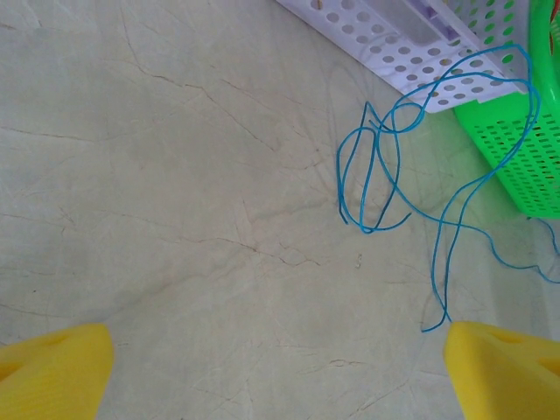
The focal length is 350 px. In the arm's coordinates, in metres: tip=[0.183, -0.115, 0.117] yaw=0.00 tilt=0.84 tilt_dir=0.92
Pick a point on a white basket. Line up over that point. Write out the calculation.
White basket: at (407, 41)
Where the gripper would land: (164, 309)
Offset right in the image ~ 0.148 m
Offset up in the image ~ 0.181 m
Image right, in the arm's axes = (cos(yaw), sin(yaw)) = (cos(0.00), sin(0.00)) = (1.000, 0.000)
Image up, in the arm's axes = (-sin(yaw), cos(yaw)) = (0.000, 1.000)
Move = offset right * image right + offset up * image up = 0.148 * (1.000, 0.000) + 0.181 * (0.000, 1.000) = (0.148, 0.181) m
New position = tip + move = (0.183, -0.115) + (0.148, 0.181) = (0.331, 0.066) m
Length of the move = sqrt(0.148**2 + 0.181**2) = 0.234 m
Lined up before moving (within 0.02 m)? 0.234 >= 0.02, so no
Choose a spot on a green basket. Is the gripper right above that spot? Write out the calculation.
Green basket: at (494, 122)
Where the gripper would land: (164, 309)
Offset right in the image ~ 0.281 m
Offset up in the image ~ 0.153 m
Image right, in the arm's axes = (cos(yaw), sin(yaw)) = (cos(0.00), sin(0.00)) = (1.000, 0.000)
Image up, in the arm's axes = (-sin(yaw), cos(yaw)) = (0.000, 1.000)
Move = offset right * image right + offset up * image up = 0.281 * (1.000, 0.000) + 0.153 * (0.000, 1.000) = (0.281, 0.153) m
New position = tip + move = (0.183, -0.115) + (0.281, 0.153) = (0.464, 0.038) m
Length of the move = sqrt(0.281**2 + 0.153**2) = 0.320 m
Lined up (within 0.02 m)? 0.320 >= 0.02, so no
